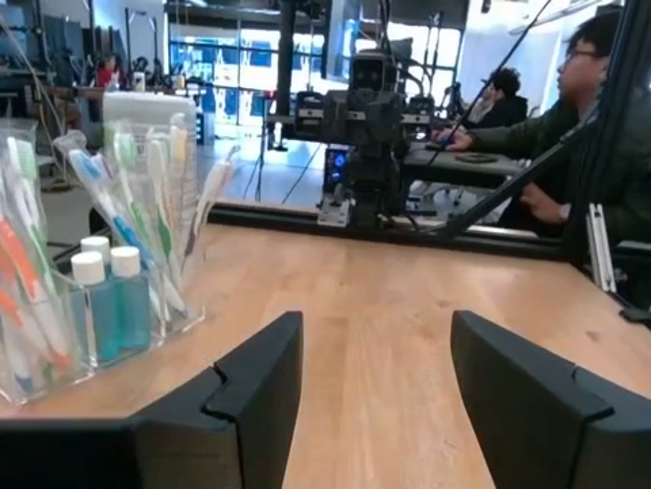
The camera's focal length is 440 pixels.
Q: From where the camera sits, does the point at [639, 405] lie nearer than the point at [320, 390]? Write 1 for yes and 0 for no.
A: 1
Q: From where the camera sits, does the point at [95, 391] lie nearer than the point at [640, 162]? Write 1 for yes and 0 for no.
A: 1
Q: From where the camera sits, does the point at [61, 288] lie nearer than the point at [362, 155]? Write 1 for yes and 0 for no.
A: 1
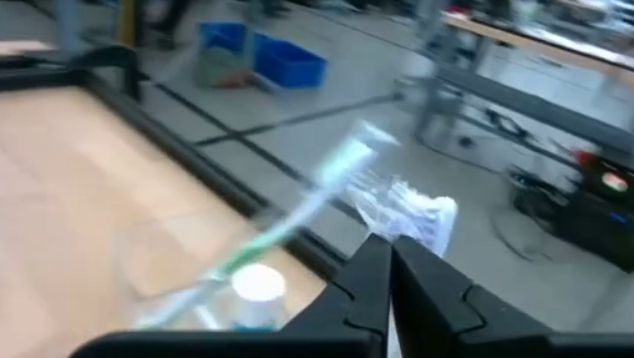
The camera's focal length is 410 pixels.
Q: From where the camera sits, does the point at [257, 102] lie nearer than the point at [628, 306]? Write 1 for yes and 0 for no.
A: 0
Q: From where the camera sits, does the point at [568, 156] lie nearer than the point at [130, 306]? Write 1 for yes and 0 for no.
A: 0
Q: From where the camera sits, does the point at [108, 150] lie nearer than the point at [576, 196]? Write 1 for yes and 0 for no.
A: 1
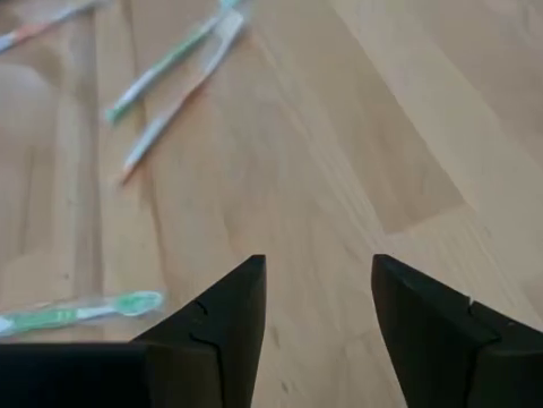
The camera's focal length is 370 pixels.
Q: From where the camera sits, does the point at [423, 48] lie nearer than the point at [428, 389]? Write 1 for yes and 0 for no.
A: 0
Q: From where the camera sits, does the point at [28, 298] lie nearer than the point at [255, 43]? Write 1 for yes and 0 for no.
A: 1
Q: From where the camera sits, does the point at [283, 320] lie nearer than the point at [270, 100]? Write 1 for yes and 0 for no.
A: 1
